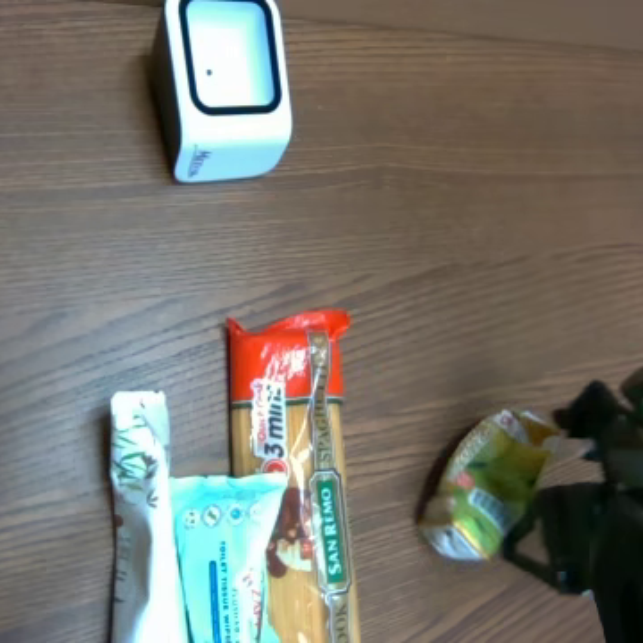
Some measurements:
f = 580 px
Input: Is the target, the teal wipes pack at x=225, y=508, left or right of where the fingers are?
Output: Left
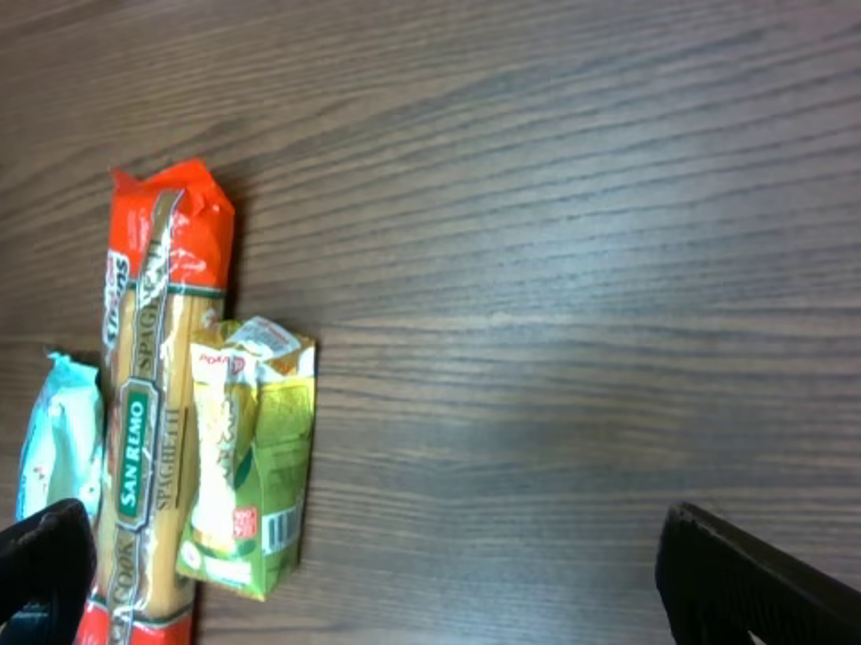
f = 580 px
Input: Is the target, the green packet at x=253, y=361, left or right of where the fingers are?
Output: Left
